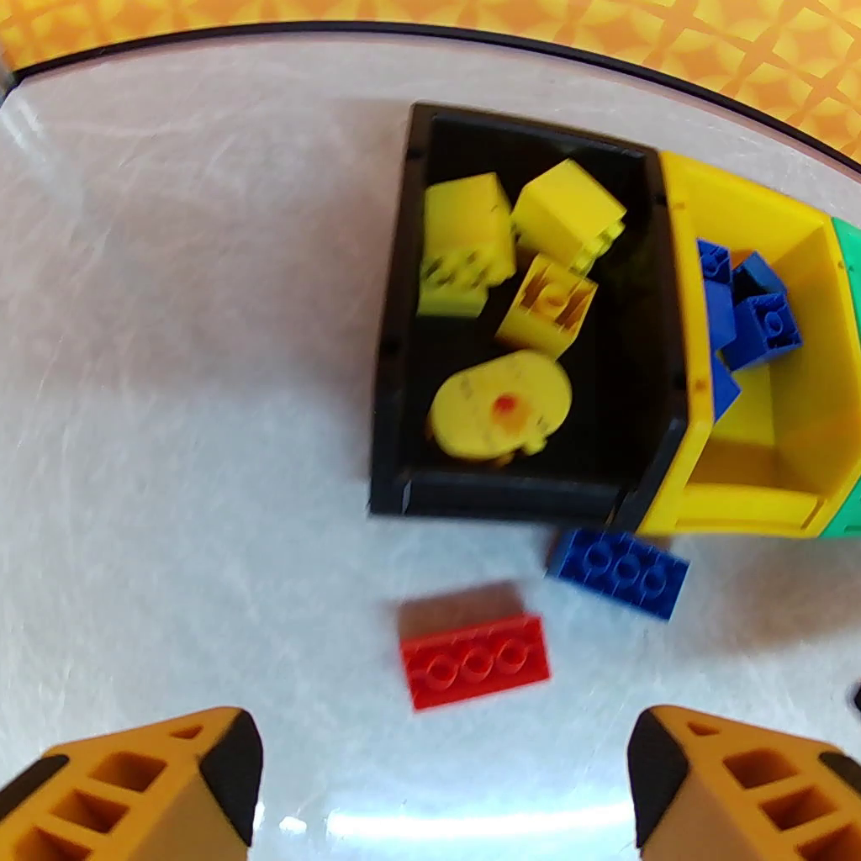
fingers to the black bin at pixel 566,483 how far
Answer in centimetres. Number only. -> 15.3
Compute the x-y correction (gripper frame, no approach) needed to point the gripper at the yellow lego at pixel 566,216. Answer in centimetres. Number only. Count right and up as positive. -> [7.3, 7.0]
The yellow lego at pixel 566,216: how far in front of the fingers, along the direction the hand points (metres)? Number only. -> 0.187
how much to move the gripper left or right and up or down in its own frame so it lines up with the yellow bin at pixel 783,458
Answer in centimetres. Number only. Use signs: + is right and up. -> [21.8, -4.9]
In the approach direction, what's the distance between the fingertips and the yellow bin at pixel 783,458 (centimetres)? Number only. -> 17.7
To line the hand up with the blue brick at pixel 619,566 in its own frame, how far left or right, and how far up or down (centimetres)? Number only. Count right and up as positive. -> [10.1, -8.3]
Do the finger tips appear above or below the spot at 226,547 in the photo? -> below
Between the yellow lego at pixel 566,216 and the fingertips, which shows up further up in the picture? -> the yellow lego at pixel 566,216
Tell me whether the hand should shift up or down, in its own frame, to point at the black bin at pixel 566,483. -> down
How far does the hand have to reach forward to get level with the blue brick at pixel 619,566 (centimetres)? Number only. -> 13.7
